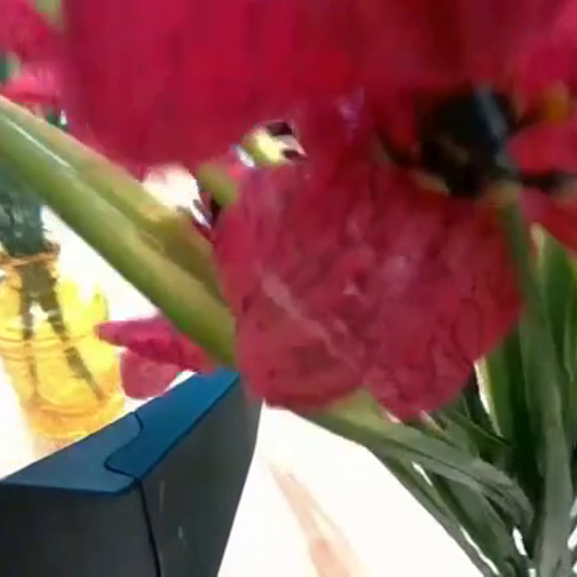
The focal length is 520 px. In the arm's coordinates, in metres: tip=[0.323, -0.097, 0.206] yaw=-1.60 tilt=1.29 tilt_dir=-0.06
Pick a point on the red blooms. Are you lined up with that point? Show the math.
Red blooms: at (385, 274)
Where the gripper would land if lowered straight down: below the image
Error right in the image ≈ -0.012 m
Error up in the image ≈ -0.024 m (measured parallel to the ground, though from here the point appears above the landing spot)
Image right, in the arm's axes = (cos(yaw), sin(yaw)) = (cos(-1.60), sin(-1.60)) = (-0.029, -1.000)
Image up, in the arm's axes = (-sin(yaw), cos(yaw)) = (1.000, -0.029)
Move = error right · image right + error up · image up = -0.012 · (-0.029, -1.000) + (-0.024) · (1.000, -0.029) = (-0.024, 0.013) m
Target = tip + move = (0.323, -0.097) + (-0.024, 0.013) = (0.299, -0.084) m
Length of the move = √((-0.024)² + 0.013²) = 0.027 m
Lined up (within 0.02 m)? 0.027 ≥ 0.02, so no
